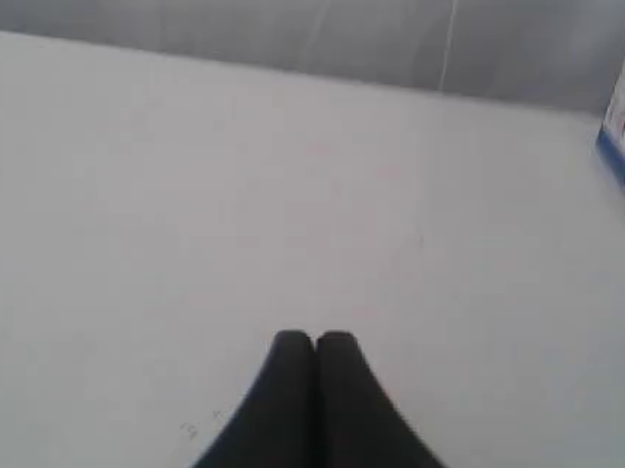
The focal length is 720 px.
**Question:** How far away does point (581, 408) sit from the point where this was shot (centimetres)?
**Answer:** 38.0 centimetres.

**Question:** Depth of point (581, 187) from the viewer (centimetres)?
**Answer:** 60.3 centimetres.

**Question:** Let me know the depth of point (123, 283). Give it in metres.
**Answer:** 0.402 metres.

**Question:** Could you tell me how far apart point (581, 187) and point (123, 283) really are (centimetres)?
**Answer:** 39.2 centimetres.

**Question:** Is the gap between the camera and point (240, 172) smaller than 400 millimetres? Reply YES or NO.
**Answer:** NO.

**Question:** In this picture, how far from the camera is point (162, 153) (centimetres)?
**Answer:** 53.7 centimetres.

